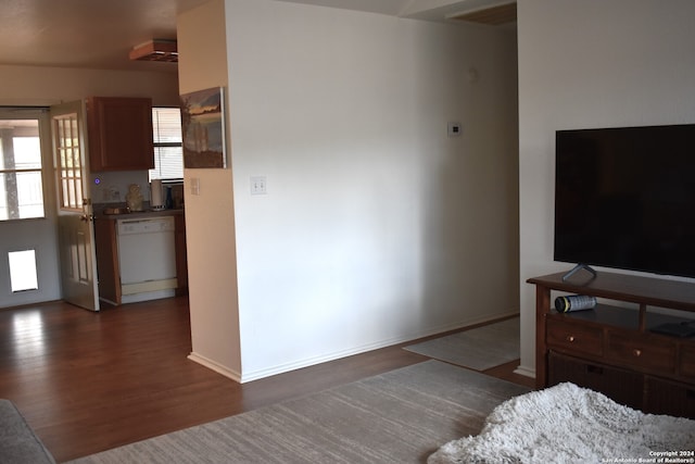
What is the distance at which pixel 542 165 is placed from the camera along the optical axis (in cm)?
402

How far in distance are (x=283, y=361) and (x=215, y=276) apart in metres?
0.71

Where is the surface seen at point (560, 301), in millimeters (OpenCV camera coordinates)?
(1106, 360, 3582)

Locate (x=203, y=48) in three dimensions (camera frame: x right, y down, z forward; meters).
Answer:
(-0.90, -1.15, 4.34)

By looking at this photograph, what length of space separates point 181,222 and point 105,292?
104cm

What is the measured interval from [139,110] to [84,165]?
1.06 meters

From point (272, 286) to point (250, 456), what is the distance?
4.63 ft

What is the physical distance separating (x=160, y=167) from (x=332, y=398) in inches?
179

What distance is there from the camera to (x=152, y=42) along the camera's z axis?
5.51 m

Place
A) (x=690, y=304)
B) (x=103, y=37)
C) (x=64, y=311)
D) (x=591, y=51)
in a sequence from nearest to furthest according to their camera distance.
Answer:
(x=690, y=304), (x=591, y=51), (x=103, y=37), (x=64, y=311)

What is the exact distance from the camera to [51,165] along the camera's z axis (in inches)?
278

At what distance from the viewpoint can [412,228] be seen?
201 inches

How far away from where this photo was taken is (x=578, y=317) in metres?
3.47

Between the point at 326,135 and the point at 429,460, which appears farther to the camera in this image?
the point at 326,135

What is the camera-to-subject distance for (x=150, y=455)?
3.24 m

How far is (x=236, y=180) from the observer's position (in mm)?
4211

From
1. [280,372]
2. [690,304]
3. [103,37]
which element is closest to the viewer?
[690,304]

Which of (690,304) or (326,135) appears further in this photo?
(326,135)

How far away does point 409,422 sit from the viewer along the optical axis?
3545 mm

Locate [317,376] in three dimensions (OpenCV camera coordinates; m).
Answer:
(-0.19, 0.91, 4.37)

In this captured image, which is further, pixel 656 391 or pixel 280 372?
pixel 280 372

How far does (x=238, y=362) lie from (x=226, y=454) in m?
1.15

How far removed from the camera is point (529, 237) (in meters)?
4.14
